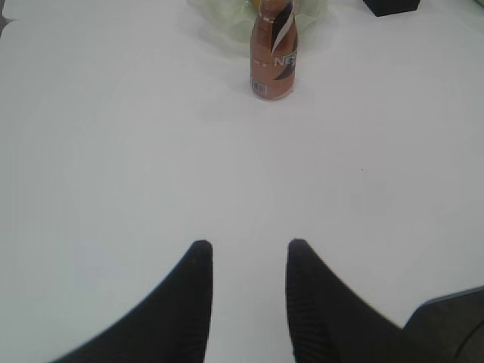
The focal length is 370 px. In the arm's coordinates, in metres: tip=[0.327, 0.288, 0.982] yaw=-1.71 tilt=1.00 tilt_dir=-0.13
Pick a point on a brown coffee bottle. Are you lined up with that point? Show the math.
Brown coffee bottle: at (274, 57)
Where the gripper would land if lowered straight down: below the image
Gap right in the image ≈ 0.030 m
Gap up in the image ≈ 0.318 m
Image right, in the arm's axes = (cos(yaw), sin(yaw)) = (cos(-1.71), sin(-1.71)) = (-0.139, -0.990)
Image up, in the arm's axes = (-sin(yaw), cos(yaw)) = (0.990, -0.139)
Move = gap right · image right + gap up · image up = 0.030 · (-0.139, -0.990) + 0.318 · (0.990, -0.139) = (0.311, -0.074) m
Target = tip + move = (0.327, 0.288) + (0.311, -0.074) = (0.638, 0.214) m
Distance to move = √(0.311² + (-0.074)²) = 0.320 m
Lined up (within 0.02 m)? 0.320 ≥ 0.02, so no
